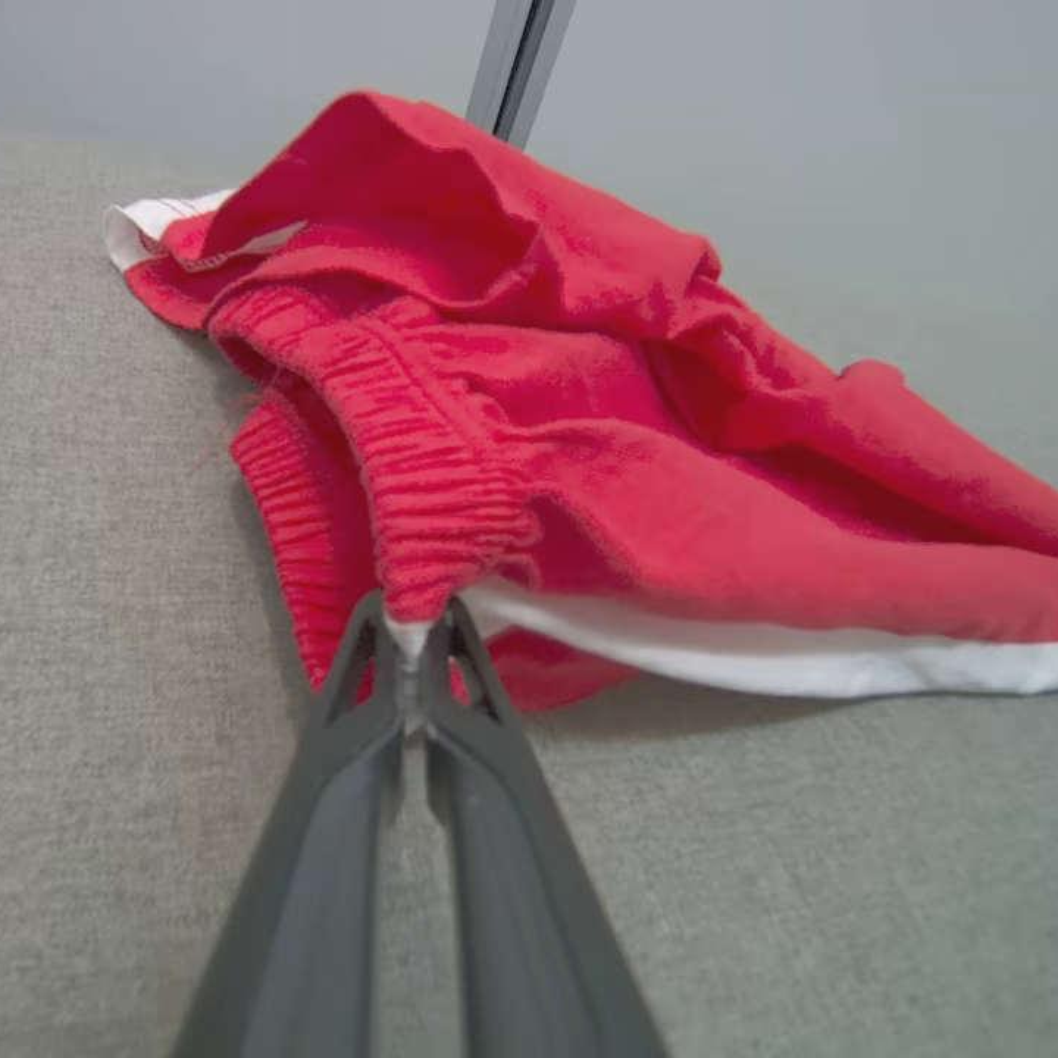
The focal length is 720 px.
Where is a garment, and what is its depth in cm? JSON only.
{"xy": [704, 509], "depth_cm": 15.3}
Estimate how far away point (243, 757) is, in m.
0.127
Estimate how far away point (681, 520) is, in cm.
14.9
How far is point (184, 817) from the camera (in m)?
0.118
